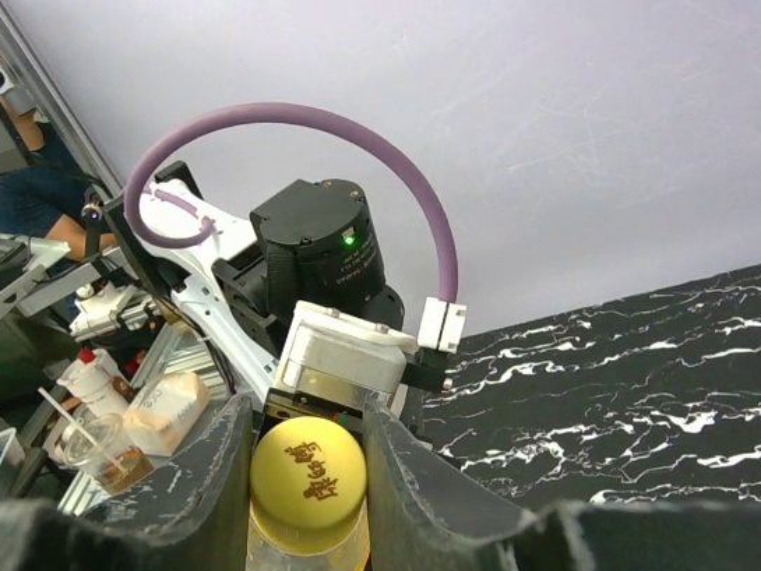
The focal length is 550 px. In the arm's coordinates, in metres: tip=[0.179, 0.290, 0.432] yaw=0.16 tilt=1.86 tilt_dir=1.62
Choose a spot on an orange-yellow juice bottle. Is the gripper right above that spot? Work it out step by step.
Orange-yellow juice bottle: pixel (309, 540)
Going straight down, the gripper lands: below the picture
Offset right in the picture ≈ -0.004 m
Offset up in the picture ≈ -0.036 m, ignoring height (the point only appears above the landing spot because of the viewpoint)
Picture right, in the arm's axes = (cos(yaw), sin(yaw)) = (cos(0.16), sin(0.16)) = (0.987, 0.159)
Picture up, in the arm's axes = (-sin(yaw), cos(yaw)) = (-0.159, 0.987)
Move = offset right × picture right + offset up × picture up = -0.004 × (0.987, 0.159) + (-0.036) × (-0.159, 0.987) = (0.002, -0.036) m
Target = tip + move = (0.179, 0.290) + (0.002, -0.036) = (0.181, 0.254) m
Distance to move = √(0.002² + (-0.036)²) = 0.036 m
Lined up (within 0.02 m)? 0.036 ≥ 0.02, so no
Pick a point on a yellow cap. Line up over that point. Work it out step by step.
Yellow cap: pixel (309, 468)
Going straight down, the gripper lands: below the picture
Offset right in the picture ≈ 0.000 m
Offset up in the picture ≈ -0.023 m, ignoring height (the point only appears above the landing spot because of the viewpoint)
Picture right, in the arm's axes = (cos(yaw), sin(yaw)) = (cos(0.16), sin(0.16)) = (0.987, 0.159)
Picture up, in the arm's axes = (-sin(yaw), cos(yaw)) = (-0.159, 0.987)
Move = offset right × picture right + offset up × picture up = 0.000 × (0.987, 0.159) + (-0.023) × (-0.159, 0.987) = (0.004, -0.023) m
Target = tip + move = (0.179, 0.290) + (0.004, -0.023) = (0.183, 0.267) m
Distance to move = √(0.004² + (-0.023)²) = 0.023 m
Lined up already (within 0.02 m)? 0.023 ≥ 0.02, so no
